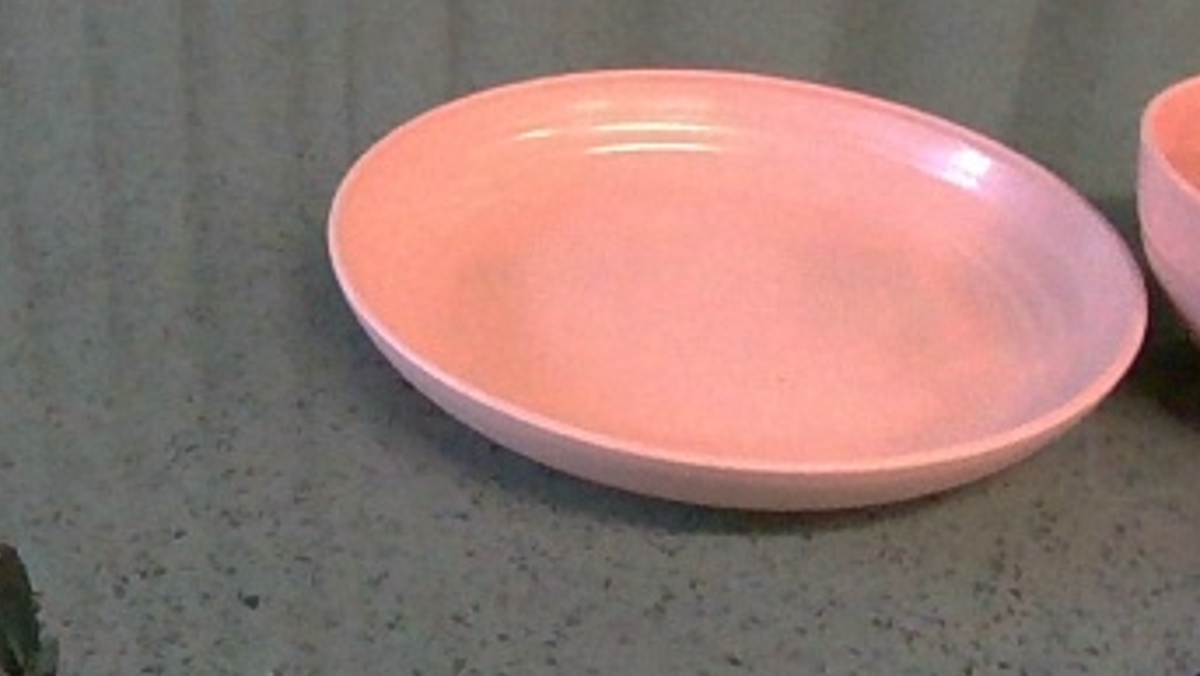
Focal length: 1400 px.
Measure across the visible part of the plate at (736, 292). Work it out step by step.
Physical size ≈ 18.3 cm
Opposite edges: (331, 223), (1135, 357)
Size in pixels = √((1135 - 331)² + (357 - 223)²) = 815 px
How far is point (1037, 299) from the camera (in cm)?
34.4
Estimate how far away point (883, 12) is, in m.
0.580
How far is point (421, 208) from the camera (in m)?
0.374
